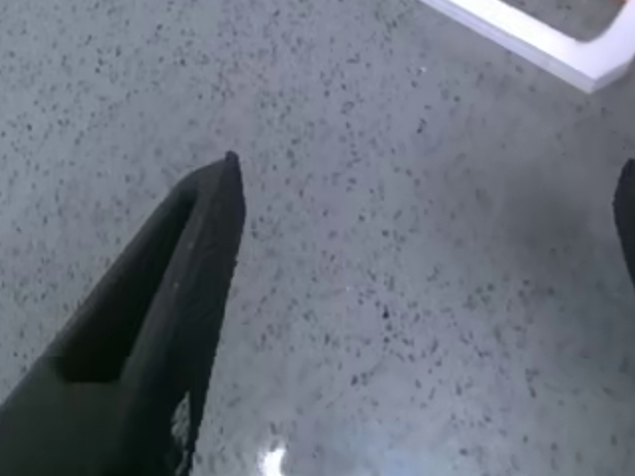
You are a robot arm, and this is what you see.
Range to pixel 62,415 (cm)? Close to 7.6 centimeters.
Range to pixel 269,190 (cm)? Close to 31.3 centimeters.
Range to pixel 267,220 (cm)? Close to 31.0 centimeters.
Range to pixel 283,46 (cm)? Close to 32.3 centimeters.
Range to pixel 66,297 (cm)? Close to 33.1 centimeters.
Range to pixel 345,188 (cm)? Close to 30.3 centimeters.
